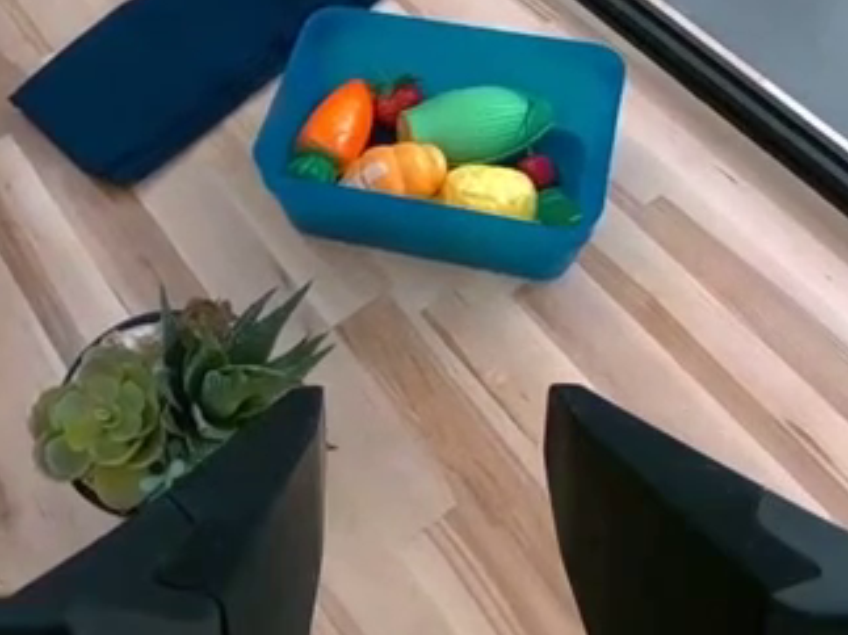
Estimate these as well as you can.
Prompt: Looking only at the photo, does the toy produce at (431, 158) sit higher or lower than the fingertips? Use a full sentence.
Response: The toy produce at (431, 158) is higher in the photo.

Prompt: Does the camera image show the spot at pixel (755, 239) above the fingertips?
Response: Yes.

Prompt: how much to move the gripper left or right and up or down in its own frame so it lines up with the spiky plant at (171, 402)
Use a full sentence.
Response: In the tool frame, pointing the fingers straight at the spiky plant at (171, 402) calls for a shift of 9.7 centimetres to the left and 12.8 centimetres down.

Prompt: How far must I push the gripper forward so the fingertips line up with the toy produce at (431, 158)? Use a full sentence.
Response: To be level with the toy produce at (431, 158), the gripper must still advance 36.7 centimetres.

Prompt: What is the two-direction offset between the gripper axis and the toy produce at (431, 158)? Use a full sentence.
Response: The alignment correction needed for the toy produce at (431, 158) in the end effector's frame is 2.4 centimetres to the right and 5.0 centimetres down.

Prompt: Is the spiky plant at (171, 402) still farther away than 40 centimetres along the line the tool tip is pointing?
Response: no

